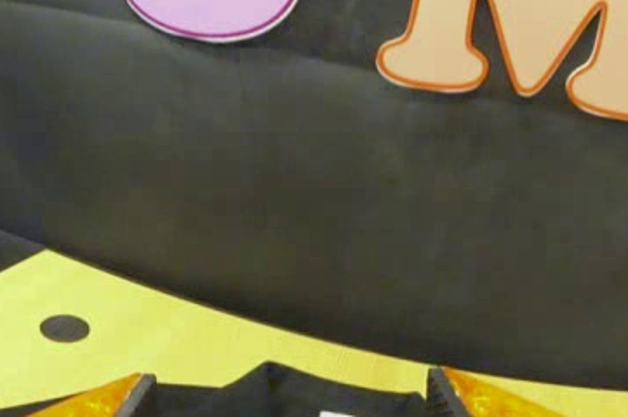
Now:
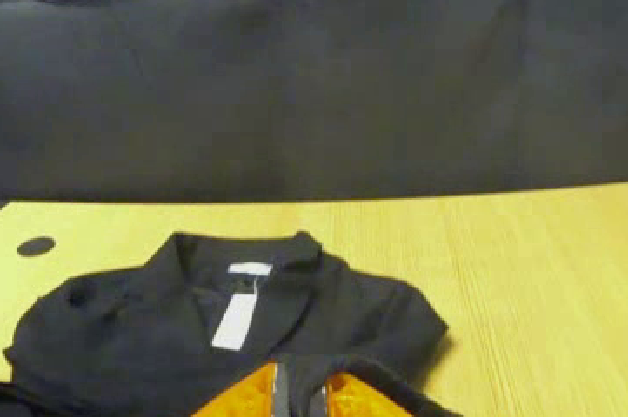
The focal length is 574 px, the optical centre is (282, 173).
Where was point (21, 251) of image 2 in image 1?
[45, 328]
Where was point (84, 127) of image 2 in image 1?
[161, 198]
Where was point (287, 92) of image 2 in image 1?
[424, 232]
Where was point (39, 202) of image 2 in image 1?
[82, 263]
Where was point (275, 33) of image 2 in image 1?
[434, 160]
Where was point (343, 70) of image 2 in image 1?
[500, 223]
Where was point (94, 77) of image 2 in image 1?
[194, 145]
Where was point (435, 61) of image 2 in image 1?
[605, 239]
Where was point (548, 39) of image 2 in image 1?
out of view
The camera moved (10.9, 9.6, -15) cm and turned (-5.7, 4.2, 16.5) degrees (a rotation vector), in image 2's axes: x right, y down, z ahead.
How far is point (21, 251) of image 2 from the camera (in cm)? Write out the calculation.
Match in image 1: (45, 328)
Lens distortion: too large to triangulate
Depth ≈ 71.2 cm
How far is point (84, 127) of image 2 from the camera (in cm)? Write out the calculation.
Match in image 1: (161, 198)
Lens distortion: too large to triangulate
Depth ≈ 84.0 cm
